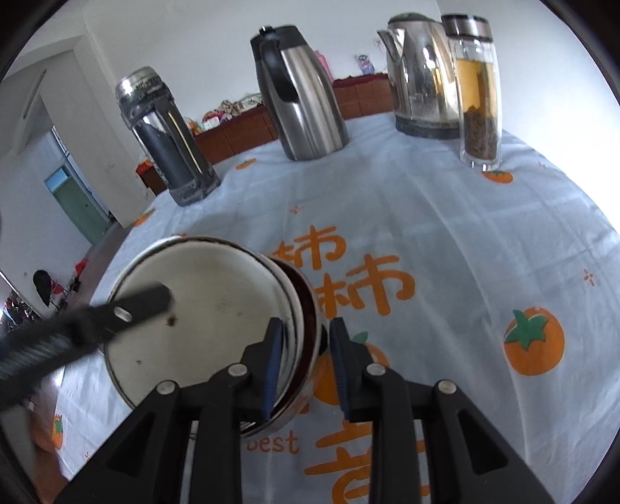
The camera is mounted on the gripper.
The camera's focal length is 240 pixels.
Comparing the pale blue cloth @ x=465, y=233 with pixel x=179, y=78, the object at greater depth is pixel x=179, y=78.
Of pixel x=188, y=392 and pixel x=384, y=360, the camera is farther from pixel x=384, y=360.
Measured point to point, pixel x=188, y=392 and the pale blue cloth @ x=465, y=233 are 237 mm apart.
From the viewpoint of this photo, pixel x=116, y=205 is 2881 mm away.
